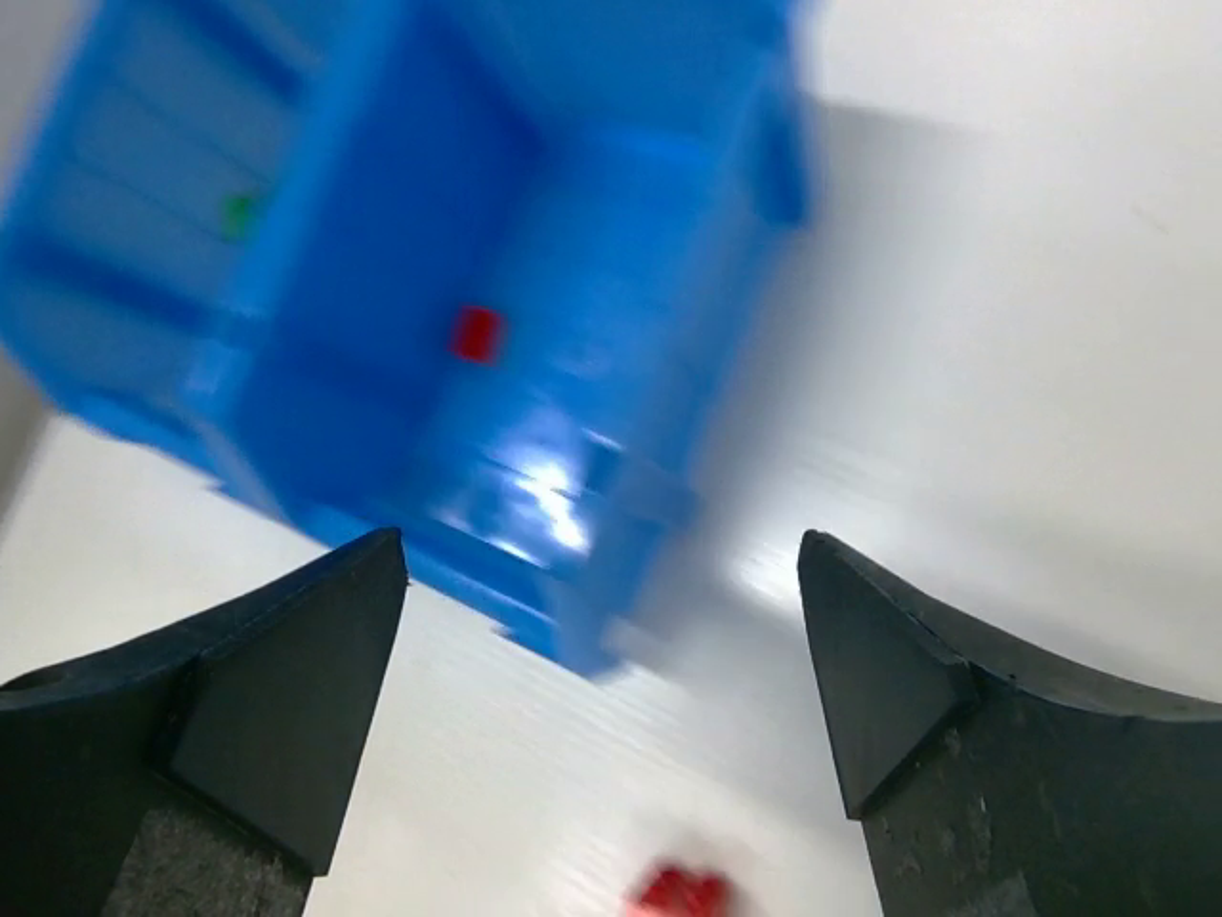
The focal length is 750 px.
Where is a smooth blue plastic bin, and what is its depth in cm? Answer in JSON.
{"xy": [579, 170], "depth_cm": 34.6}
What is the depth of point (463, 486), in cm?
33.7
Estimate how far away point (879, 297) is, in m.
0.297
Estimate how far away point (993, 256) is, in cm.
28.6
